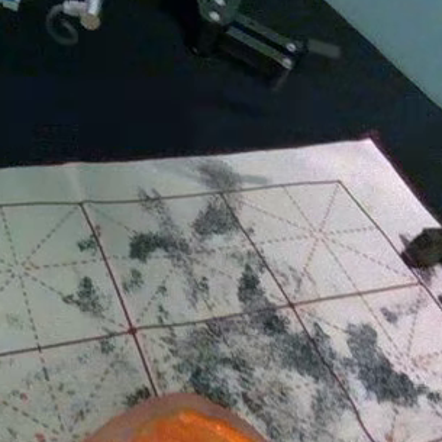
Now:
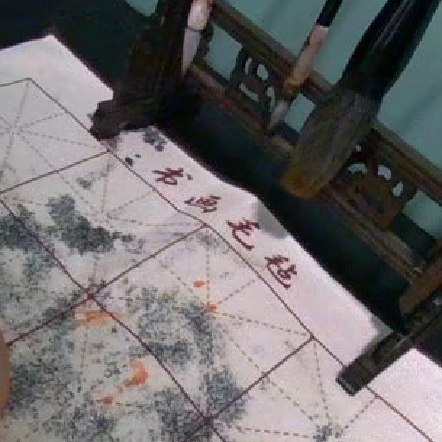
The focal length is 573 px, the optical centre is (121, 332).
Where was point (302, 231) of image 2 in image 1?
out of view
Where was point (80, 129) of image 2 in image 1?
[390, 250]
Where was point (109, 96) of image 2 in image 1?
[430, 221]
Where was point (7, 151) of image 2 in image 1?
[309, 257]
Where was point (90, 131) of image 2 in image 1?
[401, 255]
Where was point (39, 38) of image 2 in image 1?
[357, 140]
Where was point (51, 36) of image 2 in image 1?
[369, 141]
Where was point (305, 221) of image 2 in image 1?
out of view
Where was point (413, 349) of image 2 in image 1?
out of view
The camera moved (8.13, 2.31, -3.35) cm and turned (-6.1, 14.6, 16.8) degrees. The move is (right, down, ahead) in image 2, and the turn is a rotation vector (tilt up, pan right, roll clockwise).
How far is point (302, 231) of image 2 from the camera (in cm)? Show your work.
Match in image 1: out of view, so can't triangulate
Depth by eye ≈ 39.9 cm
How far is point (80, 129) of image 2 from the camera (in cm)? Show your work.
Match in image 1: (390, 250)
Lens distortion: small
Without the rotation = (390, 250) rotated by (6.1, -14.6, -16.8) degrees = (193, 145)
Shift in x = 193 - 80 = 113 px
Pixels from centre = 193 - 121 = 72 px
Depth = (focal length * move right - pixels from centre * move ahead) / shift = (573 * 8.13 - 72 * (-3.35)) / 113 = (4658.49 - (-241.2)) / 113 = 4899.69 / 113 = 43.4 cm
